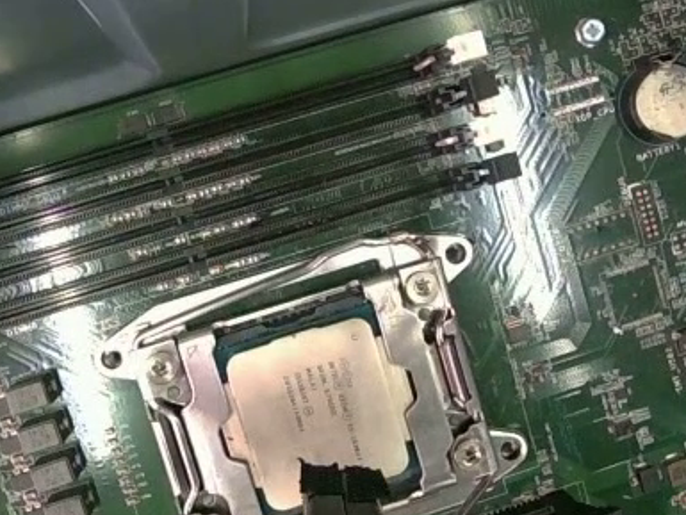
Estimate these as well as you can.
What depth does the camera see the spot at (41,410) at, in centimetres? Answer in JSON.
Answer:
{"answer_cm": 18.0}
What depth does the camera see the spot at (232,65) at, in centimetres? Answer in JSON.
Answer:
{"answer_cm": 18.1}
What's the depth of the green motherboard near (658,237) in this frame, in centimetres? Answer in JSON.
Answer:
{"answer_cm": 20.1}
